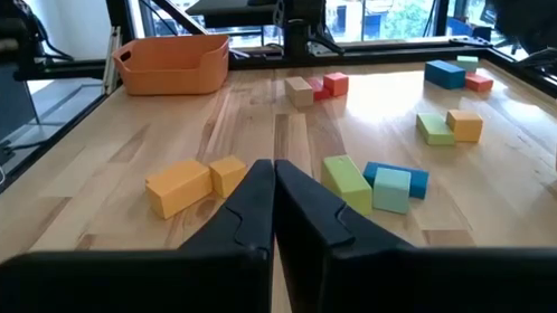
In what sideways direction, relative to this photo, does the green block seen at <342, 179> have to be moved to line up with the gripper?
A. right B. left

B. left

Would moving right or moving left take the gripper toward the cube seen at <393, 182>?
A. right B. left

A. right

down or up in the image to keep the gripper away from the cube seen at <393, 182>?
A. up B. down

A. up

